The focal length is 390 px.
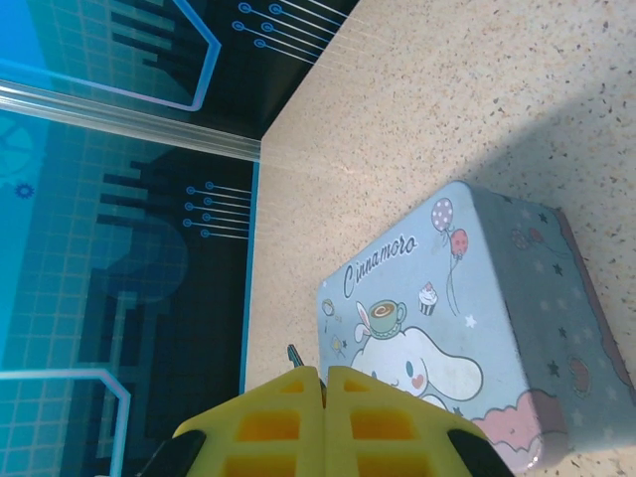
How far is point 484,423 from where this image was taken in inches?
6.29

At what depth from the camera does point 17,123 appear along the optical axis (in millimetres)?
729

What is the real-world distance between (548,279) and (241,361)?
0.73 metres

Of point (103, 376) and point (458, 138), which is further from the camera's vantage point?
point (103, 376)

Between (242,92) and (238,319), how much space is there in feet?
1.53

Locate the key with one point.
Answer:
(295, 354)

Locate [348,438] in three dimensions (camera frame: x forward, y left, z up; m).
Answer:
(0.061, -0.005, -0.031)

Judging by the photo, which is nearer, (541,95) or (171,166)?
(541,95)

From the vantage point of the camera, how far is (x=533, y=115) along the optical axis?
242mm

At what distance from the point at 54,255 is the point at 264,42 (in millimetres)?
543

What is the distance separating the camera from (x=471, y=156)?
0.938ft

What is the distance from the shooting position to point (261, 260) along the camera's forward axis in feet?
2.43

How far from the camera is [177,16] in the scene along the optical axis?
560 millimetres

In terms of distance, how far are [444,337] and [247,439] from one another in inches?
5.44

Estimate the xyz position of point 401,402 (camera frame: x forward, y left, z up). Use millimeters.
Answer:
(72, -15, -30)

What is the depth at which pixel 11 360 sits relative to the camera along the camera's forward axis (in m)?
0.66

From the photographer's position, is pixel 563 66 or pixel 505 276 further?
pixel 563 66

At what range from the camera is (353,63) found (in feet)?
1.60
